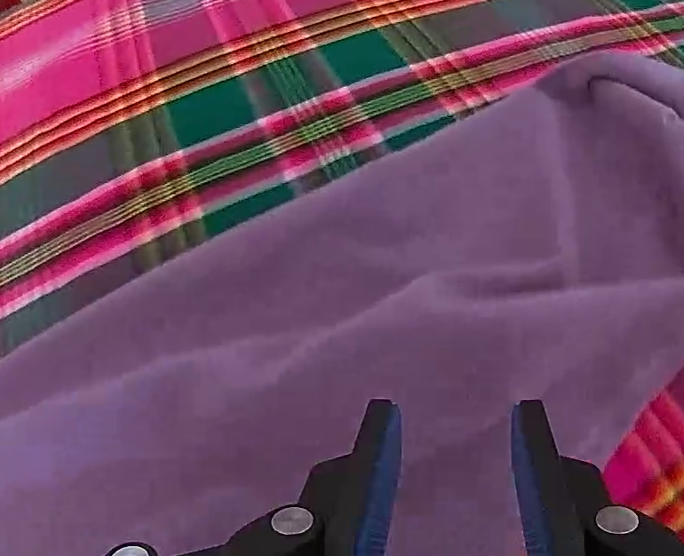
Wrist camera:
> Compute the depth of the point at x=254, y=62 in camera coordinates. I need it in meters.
0.258 m
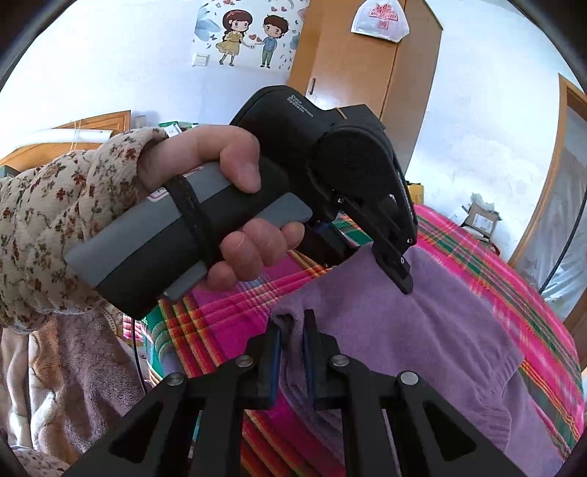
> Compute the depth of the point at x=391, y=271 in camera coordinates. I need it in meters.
0.171 m
